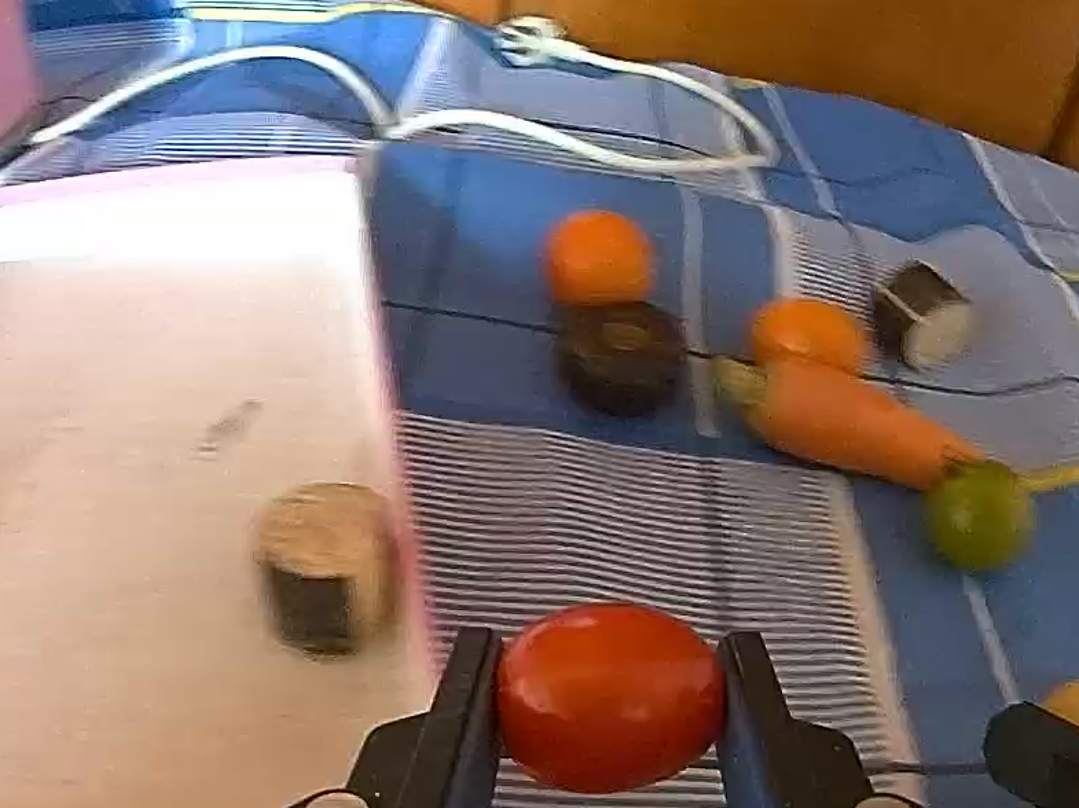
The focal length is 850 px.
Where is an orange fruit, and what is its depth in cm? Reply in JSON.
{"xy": [599, 252], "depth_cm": 27.4}
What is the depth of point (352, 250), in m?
0.256
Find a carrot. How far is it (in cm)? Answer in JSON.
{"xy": [821, 412], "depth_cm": 24.8}
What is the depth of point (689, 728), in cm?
10.4
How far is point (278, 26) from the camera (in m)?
0.429
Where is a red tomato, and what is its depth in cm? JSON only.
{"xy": [608, 691], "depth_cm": 10.3}
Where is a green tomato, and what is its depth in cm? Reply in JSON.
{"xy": [982, 506], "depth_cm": 22.2}
